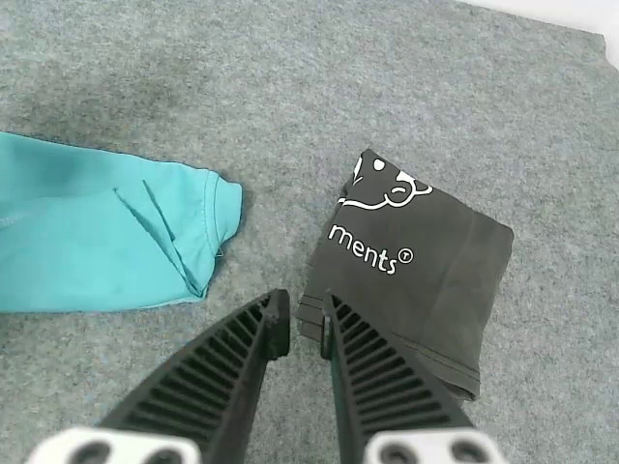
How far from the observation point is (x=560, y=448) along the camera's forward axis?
35.8 cm

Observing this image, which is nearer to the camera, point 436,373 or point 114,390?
point 114,390

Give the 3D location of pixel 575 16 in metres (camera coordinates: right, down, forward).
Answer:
(0.314, -0.263, 0.531)

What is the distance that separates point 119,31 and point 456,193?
338mm

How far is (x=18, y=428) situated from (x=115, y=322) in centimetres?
8.4

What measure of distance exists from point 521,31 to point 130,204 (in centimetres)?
47.4

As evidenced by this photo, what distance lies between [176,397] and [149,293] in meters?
0.249

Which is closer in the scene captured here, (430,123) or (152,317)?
(152,317)

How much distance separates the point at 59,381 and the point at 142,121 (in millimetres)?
205

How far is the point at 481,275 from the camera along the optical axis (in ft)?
1.192

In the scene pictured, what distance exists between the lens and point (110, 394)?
29.3 cm

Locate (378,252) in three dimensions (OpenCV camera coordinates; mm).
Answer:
(49, 17, 355)

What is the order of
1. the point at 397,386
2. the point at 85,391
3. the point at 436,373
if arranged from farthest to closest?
the point at 436,373 → the point at 85,391 → the point at 397,386

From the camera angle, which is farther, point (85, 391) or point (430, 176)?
point (430, 176)

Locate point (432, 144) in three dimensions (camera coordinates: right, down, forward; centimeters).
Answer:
(11.2, -8.6, 42.8)

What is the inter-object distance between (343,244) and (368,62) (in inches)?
8.21

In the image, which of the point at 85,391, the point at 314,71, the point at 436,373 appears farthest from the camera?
the point at 314,71

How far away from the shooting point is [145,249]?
1.073ft

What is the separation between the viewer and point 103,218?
0.326 meters

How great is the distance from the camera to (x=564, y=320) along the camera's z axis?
39.9 cm

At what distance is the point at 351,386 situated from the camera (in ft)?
0.308

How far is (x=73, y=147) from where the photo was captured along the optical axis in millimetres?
331

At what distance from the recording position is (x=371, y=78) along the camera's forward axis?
1.430 ft
